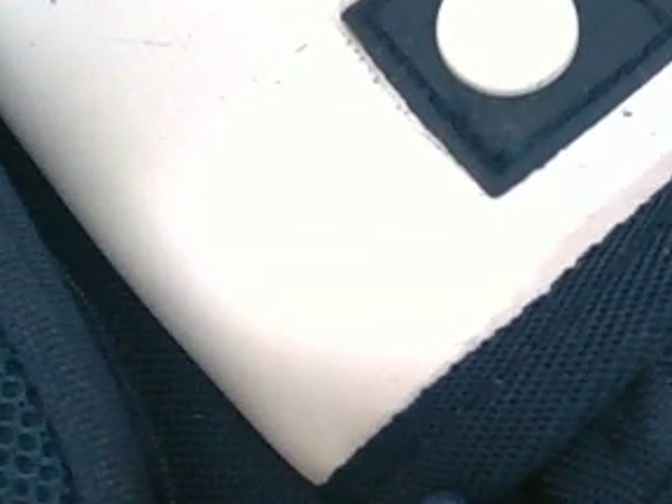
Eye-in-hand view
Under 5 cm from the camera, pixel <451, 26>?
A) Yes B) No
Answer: B
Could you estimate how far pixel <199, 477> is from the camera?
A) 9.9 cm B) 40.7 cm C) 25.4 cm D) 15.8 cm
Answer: A
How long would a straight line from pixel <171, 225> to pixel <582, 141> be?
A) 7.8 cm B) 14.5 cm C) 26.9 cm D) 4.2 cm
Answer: D
